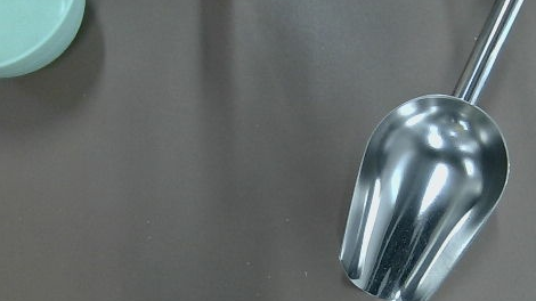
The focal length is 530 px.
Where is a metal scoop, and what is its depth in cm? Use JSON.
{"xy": [433, 175], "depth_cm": 36.1}
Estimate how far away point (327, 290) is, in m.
0.39
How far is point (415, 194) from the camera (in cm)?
36.3
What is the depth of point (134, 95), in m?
0.41
